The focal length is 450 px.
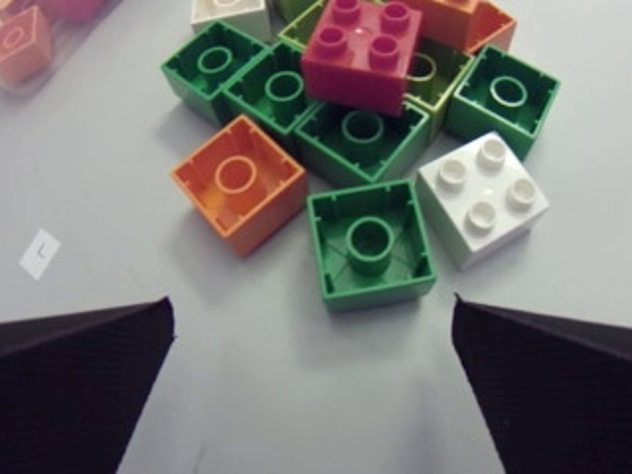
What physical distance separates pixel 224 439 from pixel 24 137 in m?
0.168

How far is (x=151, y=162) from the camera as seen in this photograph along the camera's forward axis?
0.168 metres

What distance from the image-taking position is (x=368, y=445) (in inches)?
4.89

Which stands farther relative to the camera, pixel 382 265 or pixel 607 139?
pixel 607 139

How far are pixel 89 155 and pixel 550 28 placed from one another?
8.62 inches

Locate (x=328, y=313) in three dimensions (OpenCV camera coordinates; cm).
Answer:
(0.4, 2.4, 14.0)

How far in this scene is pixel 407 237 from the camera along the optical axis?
0.433 feet

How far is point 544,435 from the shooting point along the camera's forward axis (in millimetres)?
68

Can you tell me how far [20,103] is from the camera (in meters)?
0.191

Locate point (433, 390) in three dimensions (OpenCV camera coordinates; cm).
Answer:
(3.6, 4.7, 12.8)

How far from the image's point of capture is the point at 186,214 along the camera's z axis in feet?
0.518

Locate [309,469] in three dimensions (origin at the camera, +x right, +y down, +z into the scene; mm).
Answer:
(-2, 71, 123)

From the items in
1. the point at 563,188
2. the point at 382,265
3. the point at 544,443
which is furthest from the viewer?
the point at 563,188

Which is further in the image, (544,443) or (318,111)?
(318,111)

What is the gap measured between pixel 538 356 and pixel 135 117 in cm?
17.4

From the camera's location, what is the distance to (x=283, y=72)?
149 millimetres

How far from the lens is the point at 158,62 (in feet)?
0.617

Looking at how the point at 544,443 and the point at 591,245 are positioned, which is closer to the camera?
the point at 544,443

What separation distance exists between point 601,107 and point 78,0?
25.4 centimetres

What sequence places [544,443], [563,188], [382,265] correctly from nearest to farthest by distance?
[544,443] < [382,265] < [563,188]

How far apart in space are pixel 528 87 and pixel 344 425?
0.132 metres

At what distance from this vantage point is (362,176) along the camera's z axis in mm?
131

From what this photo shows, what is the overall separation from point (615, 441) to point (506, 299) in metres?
0.090
